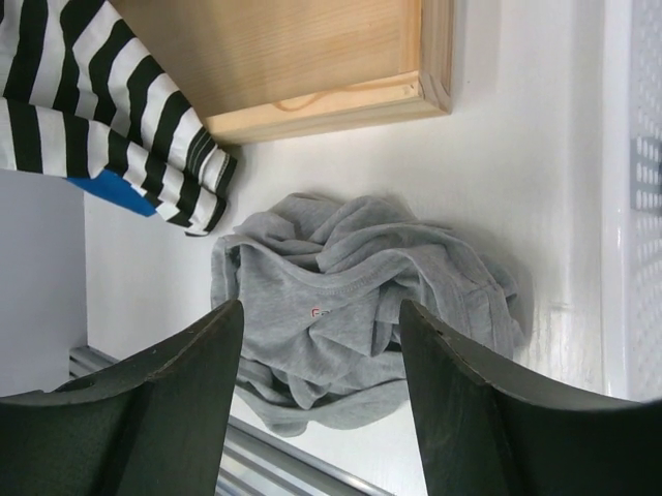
sideways alignment to the blue cloth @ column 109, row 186: 27 centimetres to the left
end effector lateral offset to the white perforated plastic basket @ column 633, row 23: 17 centimetres to the right
TCP approach distance the fabric @ column 321, row 271: 9 centimetres
